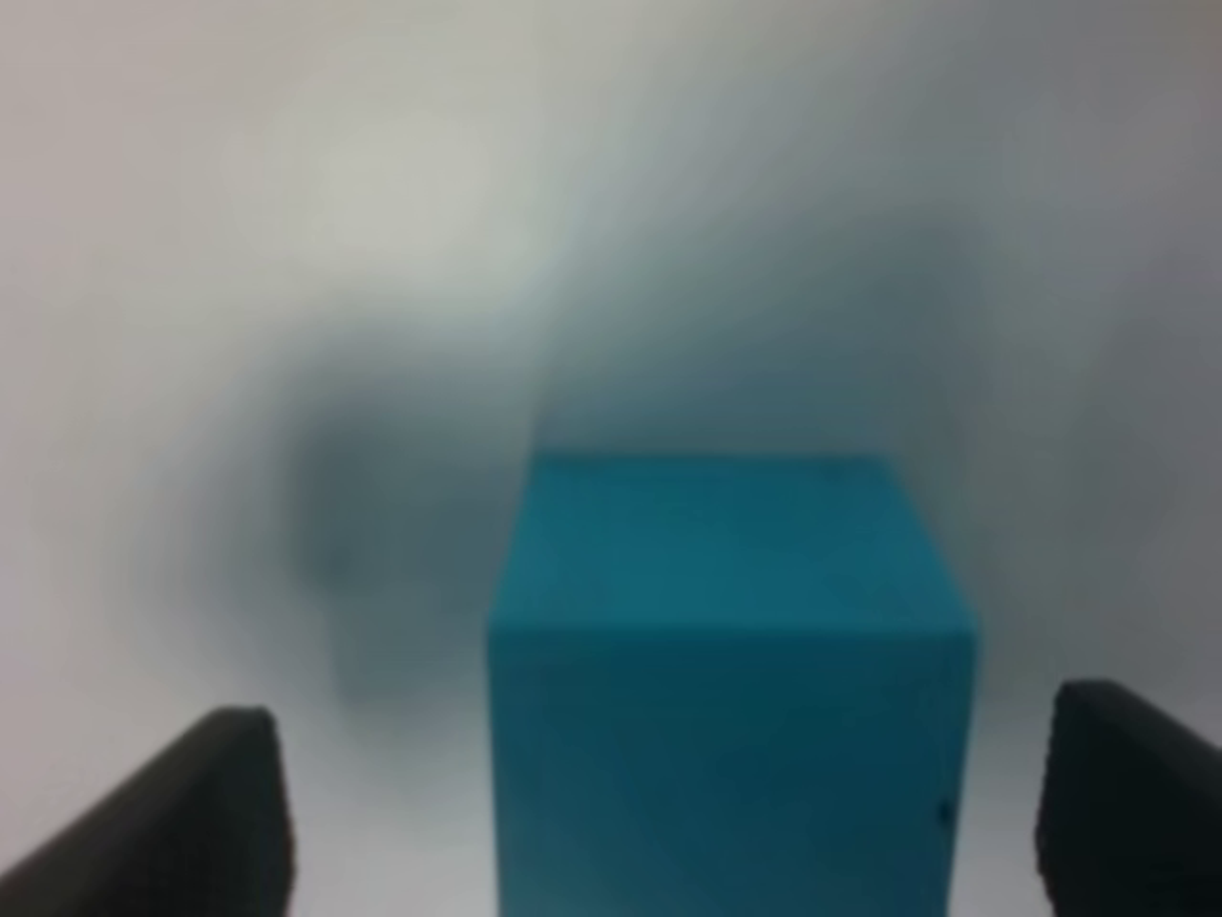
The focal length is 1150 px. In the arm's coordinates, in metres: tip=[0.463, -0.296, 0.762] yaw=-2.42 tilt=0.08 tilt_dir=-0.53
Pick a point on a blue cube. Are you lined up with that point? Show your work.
Blue cube: at (726, 669)
Spot straight below the gripper: (651, 761)
Offset right in the image ≈ 0.005 m
Offset up in the image ≈ 0.021 m
Image right, in the arm's axes = (cos(yaw), sin(yaw)) = (cos(-2.42), sin(-2.42)) = (-0.751, -0.661)
Image up, in the arm's axes = (-sin(yaw), cos(yaw)) = (0.661, -0.751)
Move = offset right × image right + offset up × image up = 0.005 × (-0.751, -0.661) + 0.021 × (0.661, -0.751) = (0.010, -0.019) m
New position = tip + move = (0.463, -0.296) + (0.010, -0.019) = (0.473, -0.315) m
Distance to move = √(0.010² + (-0.019)²) = 0.021 m
Lined up (within 0.02 m)? 0.021 ≥ 0.02, so no
